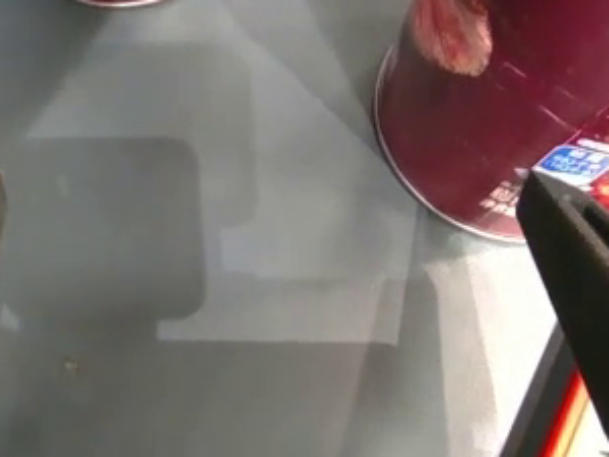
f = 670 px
The camera's distance to the spot at (x=463, y=126) comes out to 13.1 cm.
Judging by eye, the spot at (x=171, y=390) is 14.3 cm from the camera.
In camera coordinates, the spot at (x=96, y=112) has a depth of 16.5 cm.
The spot at (x=327, y=151) lies at a distance from the spot at (x=224, y=61) of about 3.7 cm.
The spot at (x=55, y=5) is at a depth of 17.6 cm.
The camera is separated from the spot at (x=540, y=151) by 12.5 cm.
